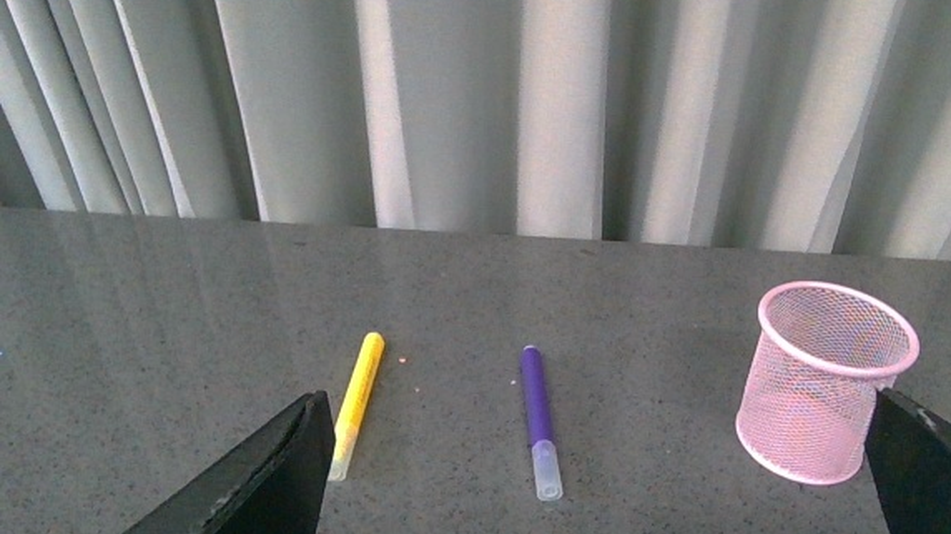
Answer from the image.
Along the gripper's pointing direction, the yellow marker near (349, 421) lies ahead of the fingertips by 246 millimeters.
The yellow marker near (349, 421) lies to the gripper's left.
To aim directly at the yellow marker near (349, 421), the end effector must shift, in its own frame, down.
